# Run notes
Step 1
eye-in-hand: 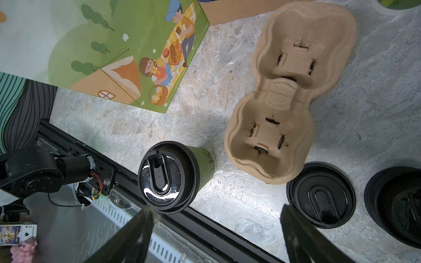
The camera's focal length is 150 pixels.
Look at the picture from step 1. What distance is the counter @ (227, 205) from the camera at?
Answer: It's 11.0 inches away.
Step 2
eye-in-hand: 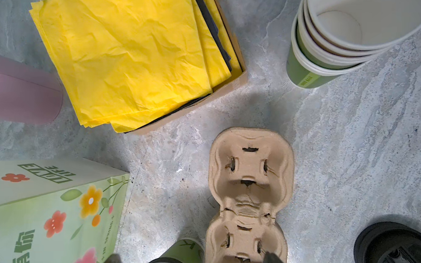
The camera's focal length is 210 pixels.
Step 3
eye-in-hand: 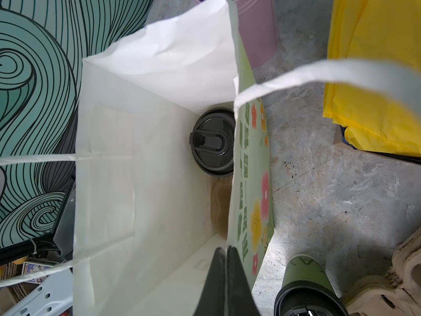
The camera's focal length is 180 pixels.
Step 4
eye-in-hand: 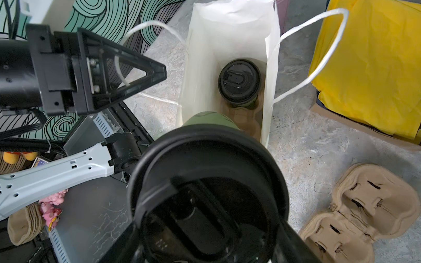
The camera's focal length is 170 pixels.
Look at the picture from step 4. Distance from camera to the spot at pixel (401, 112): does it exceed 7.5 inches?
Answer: Yes
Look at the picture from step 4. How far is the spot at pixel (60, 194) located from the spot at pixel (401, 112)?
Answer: About 37.4 inches, straight-line.
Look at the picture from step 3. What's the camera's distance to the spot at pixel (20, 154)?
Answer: About 18.0 inches.
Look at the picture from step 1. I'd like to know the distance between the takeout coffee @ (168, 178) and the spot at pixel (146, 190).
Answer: They're about 1.5 inches apart.
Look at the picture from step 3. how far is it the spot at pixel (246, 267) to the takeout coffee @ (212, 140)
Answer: approx 5.6 inches
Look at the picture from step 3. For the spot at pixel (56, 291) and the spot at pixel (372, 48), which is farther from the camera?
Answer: The spot at pixel (56, 291) is further away.
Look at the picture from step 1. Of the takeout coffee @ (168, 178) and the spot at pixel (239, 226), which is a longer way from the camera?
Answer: It would be the spot at pixel (239, 226).
